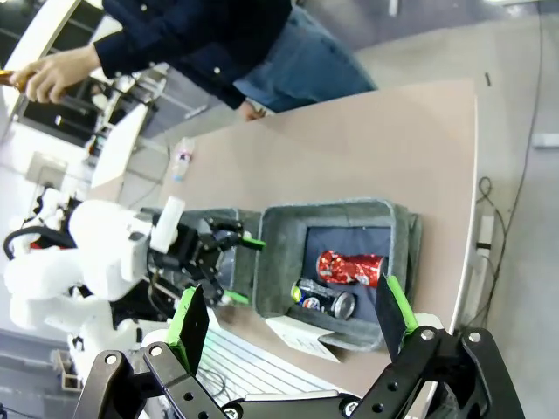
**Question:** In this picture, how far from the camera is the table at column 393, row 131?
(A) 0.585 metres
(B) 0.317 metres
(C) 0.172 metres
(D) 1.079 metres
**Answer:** A

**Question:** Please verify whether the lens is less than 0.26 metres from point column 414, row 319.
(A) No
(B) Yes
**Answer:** B

